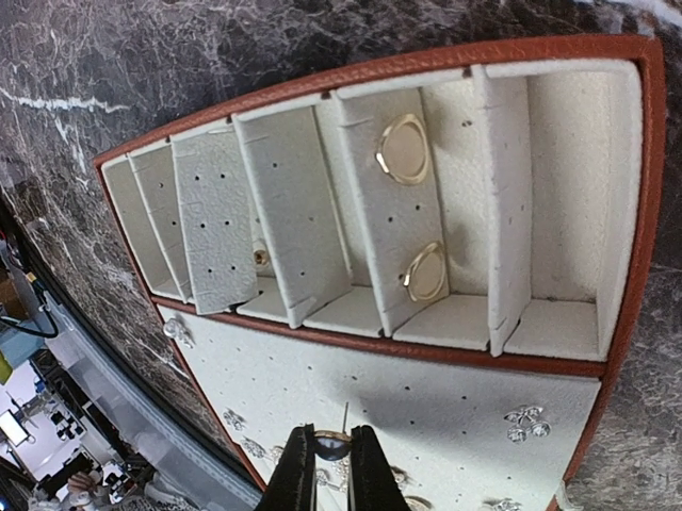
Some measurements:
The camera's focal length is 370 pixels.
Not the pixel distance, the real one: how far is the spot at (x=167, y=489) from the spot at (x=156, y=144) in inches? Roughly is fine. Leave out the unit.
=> 46
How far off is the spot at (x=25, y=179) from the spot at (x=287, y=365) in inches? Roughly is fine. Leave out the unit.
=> 12
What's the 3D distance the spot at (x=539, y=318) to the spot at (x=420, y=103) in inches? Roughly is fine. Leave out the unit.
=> 2
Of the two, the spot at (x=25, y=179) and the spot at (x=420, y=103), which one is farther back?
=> spot at (x=25, y=179)
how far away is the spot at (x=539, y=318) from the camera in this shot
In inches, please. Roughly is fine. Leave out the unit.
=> 3
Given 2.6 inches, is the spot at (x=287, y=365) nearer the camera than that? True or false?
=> False.
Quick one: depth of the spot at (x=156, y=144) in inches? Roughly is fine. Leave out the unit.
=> 3
